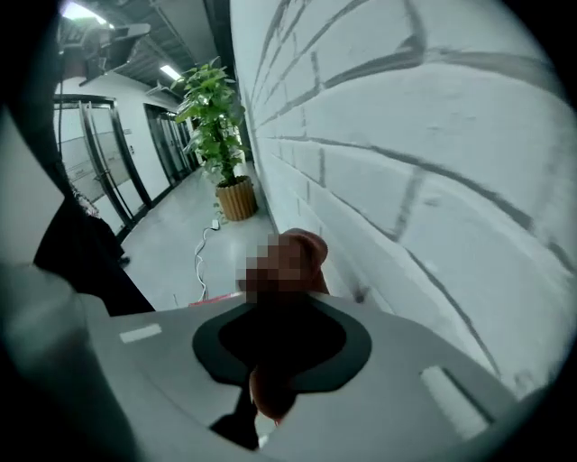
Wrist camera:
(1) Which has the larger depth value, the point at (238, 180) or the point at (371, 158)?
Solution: The point at (238, 180) is farther.
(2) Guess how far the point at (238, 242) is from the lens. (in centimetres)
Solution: About 110.1 cm from the camera.
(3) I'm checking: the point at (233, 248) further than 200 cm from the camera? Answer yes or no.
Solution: No.
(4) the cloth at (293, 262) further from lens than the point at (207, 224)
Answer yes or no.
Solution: No.
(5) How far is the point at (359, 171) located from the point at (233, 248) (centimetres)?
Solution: Roughly 109.1 cm in a straight line.
